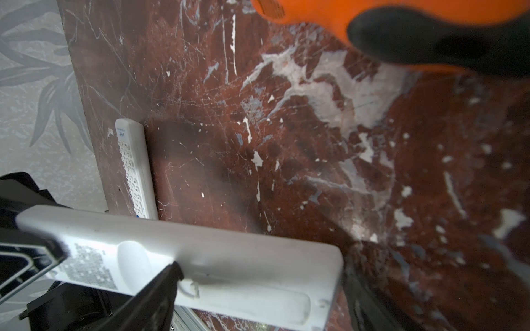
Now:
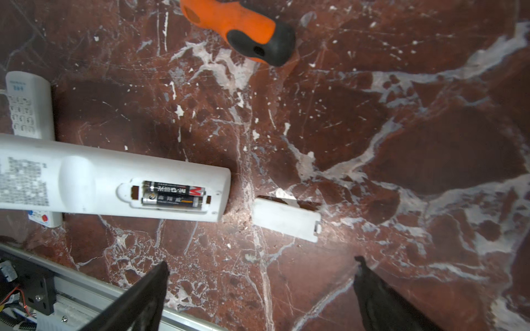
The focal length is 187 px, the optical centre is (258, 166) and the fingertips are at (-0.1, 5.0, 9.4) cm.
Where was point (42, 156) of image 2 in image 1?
[100, 241]
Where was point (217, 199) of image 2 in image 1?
[322, 314]
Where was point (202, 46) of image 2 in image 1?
[288, 56]
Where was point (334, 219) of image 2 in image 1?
out of view
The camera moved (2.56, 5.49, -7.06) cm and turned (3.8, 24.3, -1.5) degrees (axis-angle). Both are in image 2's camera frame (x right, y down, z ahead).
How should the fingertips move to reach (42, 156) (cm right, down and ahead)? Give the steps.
Same point in image 1: (100, 241)
Lens distortion: small
With the camera's turn undone = (100, 241) rotated by (-3.8, -24.3, 1.5) degrees = (-157, 315)
Parallax in x = -157 - 42 = -199 px
Pixels from centre = -157 - 258 = -415 px
Depth = (focal length × move right - pixels from centre × move ahead) / parallax = (187 × 2.56 - (-415) × (-7.06)) / (-199) = (478.72 - 2929.9) / (-199) = -2451.18 / (-199) = 12.3 cm
Right of the camera = (x - centre x) × depth / focal length = (42 - 258) × 12.3 / 187 = -14.2 cm
Down from the camera = (y - centre y) × depth / focal length = (156 - 166) × 12.3 / 187 = -0.7 cm
Offset = (right, down, depth) - fingertips = (-14.2, -0.7, 12.3) - (-0.1, 5.0, 9.4) = (-14.1, -5.7, 2.9) cm
Would closing now pinch that exact spot? no
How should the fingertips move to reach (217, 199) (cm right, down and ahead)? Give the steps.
Same point in image 1: (322, 314)
Lens distortion: small
With the camera's turn undone = (322, 314) rotated by (-3.8, -24.3, 1.5) degrees = (237, 328)
Parallax in y = 328 - 199 = 129 px
Pixels from centre = 328 - 166 = 162 px
Depth = (focal length × move down - pixels from centre × move ahead) / parallax = (187 × 5.49 - 162 × (-7.06)) / 129 = (1026.63 - (-1143.72)) / 129 = 2170.35 / 129 = 16.8 cm
Right of the camera ≈ -3.7 cm
Down from the camera ≈ 2.8 cm
Offset = (right, down, depth) - fingertips = (-3.7, 2.8, 16.8) - (-0.1, 5.0, 9.4) = (-3.6, -2.2, 7.4) cm
Would closing now pinch that exact spot? no
